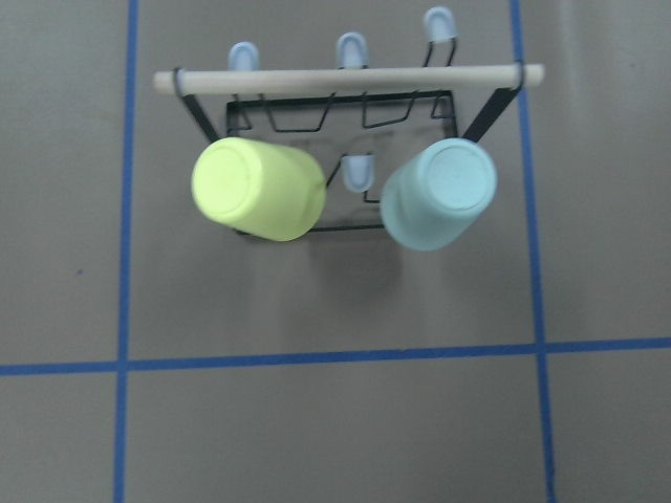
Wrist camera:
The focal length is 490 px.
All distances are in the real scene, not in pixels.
Question: how far between point <543, 37> and point <448, 333>
Reply in plain English.
Answer: That's roughly 12.8 in.

Question: What is the distance between the camera and point <312, 249>? Reply in plain English.
Answer: Approximately 19.0 in.

Question: Let me know whether point <448, 333> is farther from the camera than 40 in.
Answer: No

